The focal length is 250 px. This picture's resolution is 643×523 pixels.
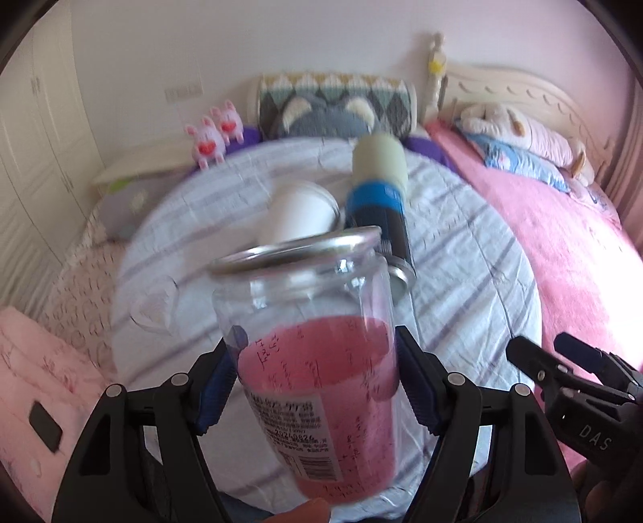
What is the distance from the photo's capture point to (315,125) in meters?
0.820

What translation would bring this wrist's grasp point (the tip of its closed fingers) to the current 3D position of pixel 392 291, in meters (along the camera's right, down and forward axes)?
(0.063, -0.013, 0.064)

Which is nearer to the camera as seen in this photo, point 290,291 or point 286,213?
point 290,291

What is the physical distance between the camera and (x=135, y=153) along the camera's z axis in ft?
3.886

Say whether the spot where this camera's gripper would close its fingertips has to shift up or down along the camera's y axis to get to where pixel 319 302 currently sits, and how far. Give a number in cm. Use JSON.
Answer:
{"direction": "up", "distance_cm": 2.4}

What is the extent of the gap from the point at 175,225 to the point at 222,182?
0.108 meters

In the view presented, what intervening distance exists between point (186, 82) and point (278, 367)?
4.968ft

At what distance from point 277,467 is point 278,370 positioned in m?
0.121

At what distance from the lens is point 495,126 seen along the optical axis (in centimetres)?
75.0

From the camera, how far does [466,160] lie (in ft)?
2.512

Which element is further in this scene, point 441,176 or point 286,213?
point 441,176

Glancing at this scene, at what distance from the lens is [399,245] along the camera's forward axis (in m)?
0.187

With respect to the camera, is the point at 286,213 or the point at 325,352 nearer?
the point at 325,352

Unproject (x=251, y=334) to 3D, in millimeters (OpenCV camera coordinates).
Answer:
(-21, 23, 76)

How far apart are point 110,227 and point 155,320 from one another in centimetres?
106.0

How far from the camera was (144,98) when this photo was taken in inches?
38.35

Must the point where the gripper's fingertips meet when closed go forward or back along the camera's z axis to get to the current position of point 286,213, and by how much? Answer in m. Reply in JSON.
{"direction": "forward", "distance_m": 0.078}

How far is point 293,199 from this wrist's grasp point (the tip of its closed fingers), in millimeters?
126

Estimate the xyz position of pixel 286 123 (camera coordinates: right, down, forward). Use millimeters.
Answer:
(-116, -552, 854)

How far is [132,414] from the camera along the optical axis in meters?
0.056

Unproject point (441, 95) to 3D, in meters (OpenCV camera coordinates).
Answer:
(0.616, -0.824, 0.888)

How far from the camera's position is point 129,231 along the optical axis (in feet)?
2.816

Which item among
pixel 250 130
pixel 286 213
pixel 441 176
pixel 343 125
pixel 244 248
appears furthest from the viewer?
pixel 250 130

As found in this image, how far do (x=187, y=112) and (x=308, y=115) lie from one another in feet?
2.672

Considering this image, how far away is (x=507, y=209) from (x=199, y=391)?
0.828m

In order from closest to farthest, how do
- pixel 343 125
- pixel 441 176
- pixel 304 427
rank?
pixel 304 427 → pixel 441 176 → pixel 343 125

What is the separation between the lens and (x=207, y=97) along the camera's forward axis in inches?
40.31
